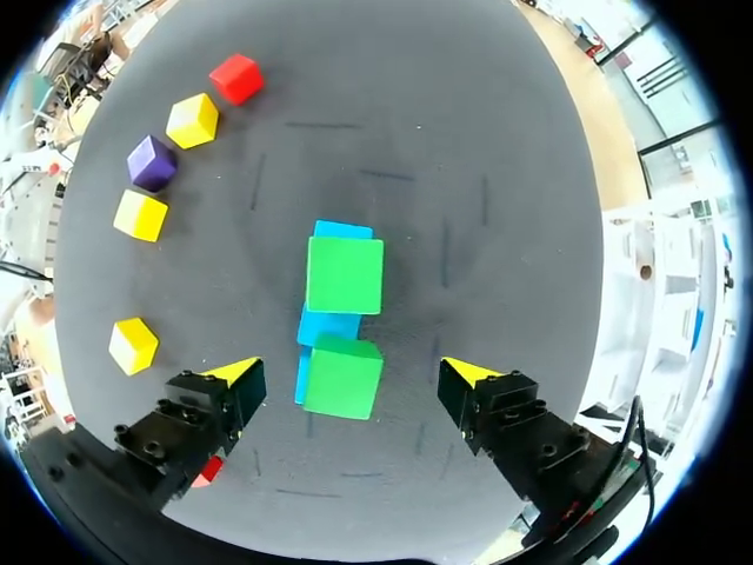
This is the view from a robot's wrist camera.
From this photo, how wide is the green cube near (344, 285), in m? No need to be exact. 0.03 m
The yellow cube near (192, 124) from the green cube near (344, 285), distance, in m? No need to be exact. 0.16 m
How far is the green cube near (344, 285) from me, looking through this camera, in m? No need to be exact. 0.10 m
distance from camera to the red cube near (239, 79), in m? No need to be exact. 0.13 m
